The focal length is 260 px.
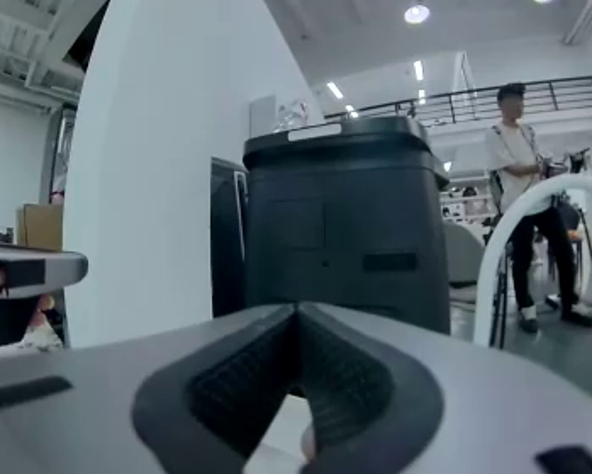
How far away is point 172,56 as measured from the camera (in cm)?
40.1

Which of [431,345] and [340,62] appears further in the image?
[340,62]

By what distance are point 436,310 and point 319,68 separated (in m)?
6.291

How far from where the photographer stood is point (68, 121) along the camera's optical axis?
140.4cm

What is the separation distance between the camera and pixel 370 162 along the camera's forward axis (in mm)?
552

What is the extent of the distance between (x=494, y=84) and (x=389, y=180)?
6.185 meters

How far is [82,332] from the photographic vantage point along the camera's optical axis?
377 millimetres

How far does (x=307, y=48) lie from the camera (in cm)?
510.9

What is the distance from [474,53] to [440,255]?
6.296m

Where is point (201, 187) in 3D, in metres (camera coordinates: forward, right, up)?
(0.514, -0.200, 0.098)

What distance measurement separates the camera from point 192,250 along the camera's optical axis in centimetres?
50.4

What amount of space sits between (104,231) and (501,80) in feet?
22.155

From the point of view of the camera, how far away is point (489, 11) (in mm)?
3230

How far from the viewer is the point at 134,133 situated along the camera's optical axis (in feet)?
1.206

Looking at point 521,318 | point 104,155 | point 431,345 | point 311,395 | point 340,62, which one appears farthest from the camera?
point 340,62

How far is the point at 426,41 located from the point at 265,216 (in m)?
6.019

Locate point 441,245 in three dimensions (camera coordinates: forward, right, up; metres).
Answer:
(0.559, 0.338, -0.031)

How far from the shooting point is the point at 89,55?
1596mm

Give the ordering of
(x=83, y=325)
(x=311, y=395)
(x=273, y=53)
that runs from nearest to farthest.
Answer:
(x=311, y=395) → (x=83, y=325) → (x=273, y=53)

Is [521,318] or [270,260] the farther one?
[521,318]

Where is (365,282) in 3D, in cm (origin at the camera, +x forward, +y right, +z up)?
(57.0, 15.3, -10.5)

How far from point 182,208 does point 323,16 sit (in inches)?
237.52

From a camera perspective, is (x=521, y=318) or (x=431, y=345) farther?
(x=521, y=318)
